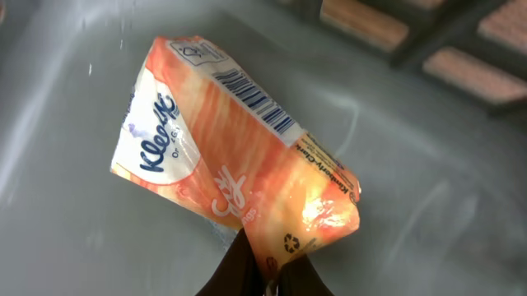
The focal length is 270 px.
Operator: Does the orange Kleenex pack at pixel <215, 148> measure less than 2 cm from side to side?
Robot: no
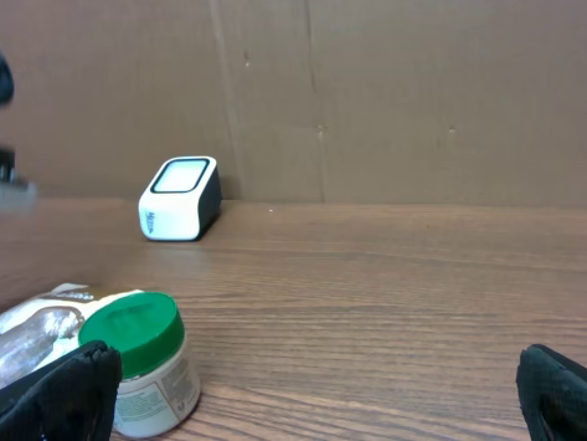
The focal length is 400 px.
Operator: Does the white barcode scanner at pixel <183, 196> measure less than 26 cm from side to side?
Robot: yes
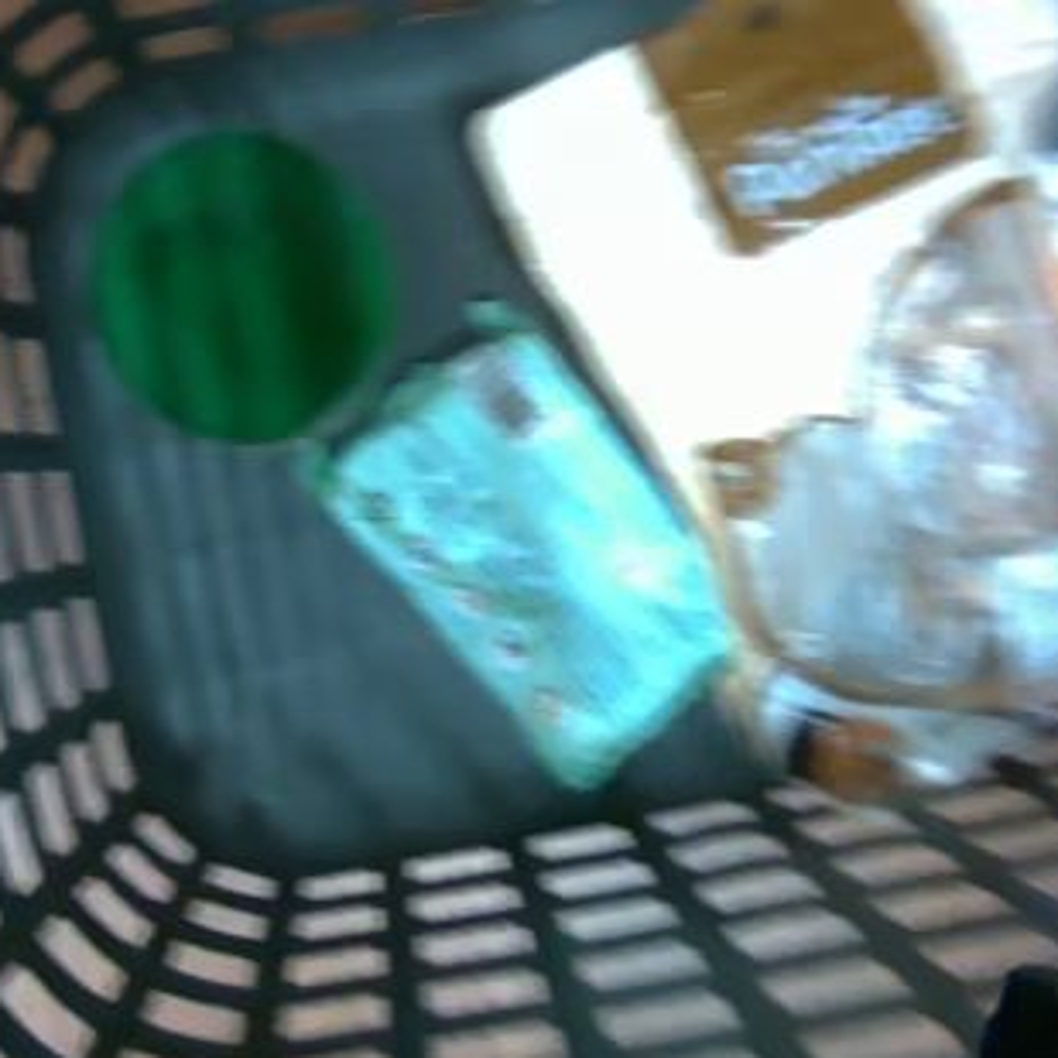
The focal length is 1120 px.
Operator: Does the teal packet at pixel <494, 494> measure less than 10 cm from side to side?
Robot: yes
